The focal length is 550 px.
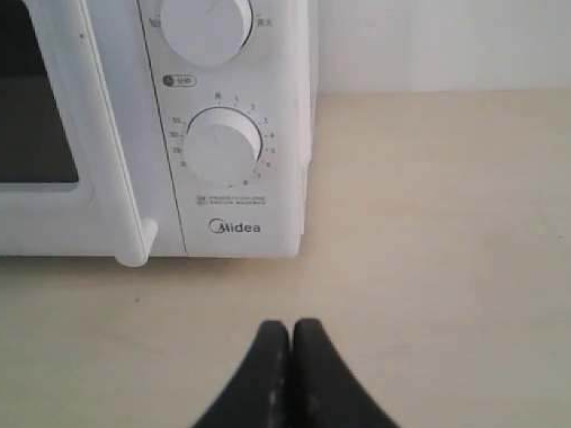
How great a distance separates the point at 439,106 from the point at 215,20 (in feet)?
1.346

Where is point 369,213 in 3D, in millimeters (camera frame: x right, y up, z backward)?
(72, 0, -471)

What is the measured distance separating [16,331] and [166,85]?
0.652ft

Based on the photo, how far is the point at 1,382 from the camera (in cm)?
34.6

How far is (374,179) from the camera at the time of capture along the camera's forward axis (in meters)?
0.515

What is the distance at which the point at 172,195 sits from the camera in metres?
0.372

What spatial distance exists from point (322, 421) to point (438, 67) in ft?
2.056

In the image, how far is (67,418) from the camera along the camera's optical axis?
0.322 metres

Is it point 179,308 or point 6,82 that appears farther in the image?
point 179,308

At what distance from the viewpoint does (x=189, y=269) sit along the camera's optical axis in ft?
1.387

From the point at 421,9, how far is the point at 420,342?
40.3 centimetres

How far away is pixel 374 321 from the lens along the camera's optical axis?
14.55 inches

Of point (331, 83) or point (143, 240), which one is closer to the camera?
point (143, 240)

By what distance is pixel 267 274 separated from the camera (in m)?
0.414

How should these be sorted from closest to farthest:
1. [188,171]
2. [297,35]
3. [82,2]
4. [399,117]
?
[82,2]
[297,35]
[188,171]
[399,117]

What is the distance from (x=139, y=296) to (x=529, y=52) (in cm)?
50.6

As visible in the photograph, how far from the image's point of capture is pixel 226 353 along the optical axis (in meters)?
0.354

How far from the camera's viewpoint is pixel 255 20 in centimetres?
29.8

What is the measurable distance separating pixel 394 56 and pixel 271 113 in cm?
36.1

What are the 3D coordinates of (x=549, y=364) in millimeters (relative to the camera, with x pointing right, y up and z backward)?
(158, -90, -334)

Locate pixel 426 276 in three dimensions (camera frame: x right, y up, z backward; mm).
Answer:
(102, -45, -403)

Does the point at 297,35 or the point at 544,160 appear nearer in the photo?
the point at 297,35

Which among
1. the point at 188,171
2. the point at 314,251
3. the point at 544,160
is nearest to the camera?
the point at 188,171
